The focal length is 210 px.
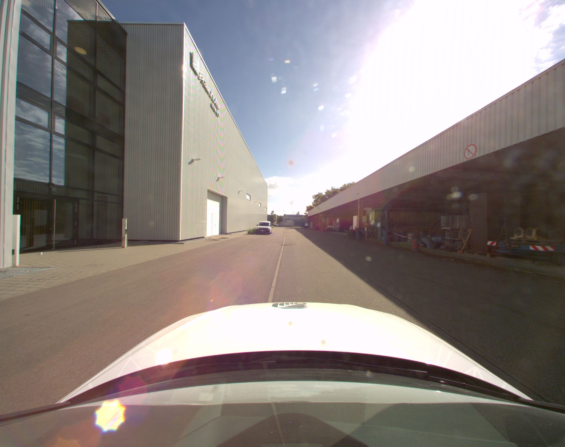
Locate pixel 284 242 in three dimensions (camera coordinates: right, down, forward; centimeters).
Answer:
(-16, 169, 1808)

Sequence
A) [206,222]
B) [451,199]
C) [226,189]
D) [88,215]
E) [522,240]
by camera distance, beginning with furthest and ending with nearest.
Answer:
[451,199] → [226,189] → [206,222] → [88,215] → [522,240]

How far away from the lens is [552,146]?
1024 centimetres

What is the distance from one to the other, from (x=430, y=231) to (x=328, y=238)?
30.8 feet

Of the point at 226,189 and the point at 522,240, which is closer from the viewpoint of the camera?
the point at 522,240

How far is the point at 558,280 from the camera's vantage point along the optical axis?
204 inches

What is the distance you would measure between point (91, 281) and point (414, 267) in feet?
29.5

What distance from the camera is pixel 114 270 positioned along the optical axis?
6028 millimetres

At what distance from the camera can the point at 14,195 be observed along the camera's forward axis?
18.0 feet

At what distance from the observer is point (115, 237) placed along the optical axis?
13953 mm

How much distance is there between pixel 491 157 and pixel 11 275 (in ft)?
66.7

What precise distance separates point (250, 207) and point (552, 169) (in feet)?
117

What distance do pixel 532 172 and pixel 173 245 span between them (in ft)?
76.4

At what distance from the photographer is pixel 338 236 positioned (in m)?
24.4

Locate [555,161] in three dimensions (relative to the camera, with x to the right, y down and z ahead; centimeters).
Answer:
(1500, -336, 1181)

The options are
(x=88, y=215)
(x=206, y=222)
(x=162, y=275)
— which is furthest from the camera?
(x=206, y=222)

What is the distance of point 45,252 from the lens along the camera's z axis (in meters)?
9.17

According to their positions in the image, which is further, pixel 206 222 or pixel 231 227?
pixel 231 227

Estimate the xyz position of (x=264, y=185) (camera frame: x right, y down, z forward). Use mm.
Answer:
(-6615, -10883, 63088)

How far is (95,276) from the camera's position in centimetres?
536

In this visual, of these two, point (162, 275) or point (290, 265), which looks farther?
point (290, 265)

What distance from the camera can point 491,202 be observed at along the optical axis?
351 inches

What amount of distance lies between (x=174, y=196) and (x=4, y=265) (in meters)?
9.13
